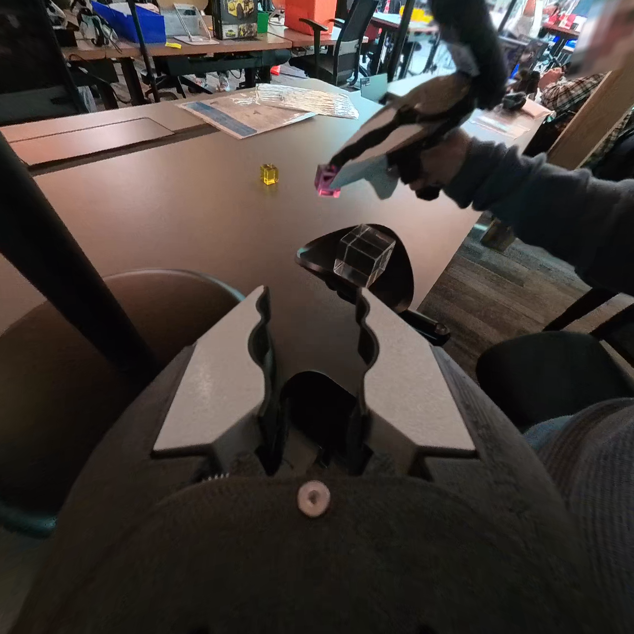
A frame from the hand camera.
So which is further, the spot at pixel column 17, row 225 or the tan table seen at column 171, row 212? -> the tan table seen at column 171, row 212
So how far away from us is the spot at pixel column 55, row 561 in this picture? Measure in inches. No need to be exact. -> approx. 2 in
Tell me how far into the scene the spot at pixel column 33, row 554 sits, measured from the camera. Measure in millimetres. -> approx. 177 mm
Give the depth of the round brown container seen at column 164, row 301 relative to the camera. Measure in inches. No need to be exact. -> approx. 11 in
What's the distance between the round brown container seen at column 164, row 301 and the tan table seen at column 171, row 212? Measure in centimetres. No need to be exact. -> approx. 21 cm
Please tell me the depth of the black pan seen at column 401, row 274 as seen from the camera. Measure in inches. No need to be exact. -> approx. 10 in
